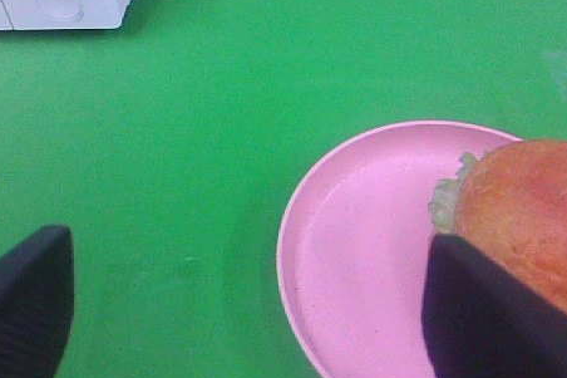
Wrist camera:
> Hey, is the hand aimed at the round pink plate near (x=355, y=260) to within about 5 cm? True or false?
false
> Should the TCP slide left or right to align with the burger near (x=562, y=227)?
right
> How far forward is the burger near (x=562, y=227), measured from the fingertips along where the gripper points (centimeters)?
10.9 cm
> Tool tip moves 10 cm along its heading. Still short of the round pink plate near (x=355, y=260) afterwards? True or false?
true
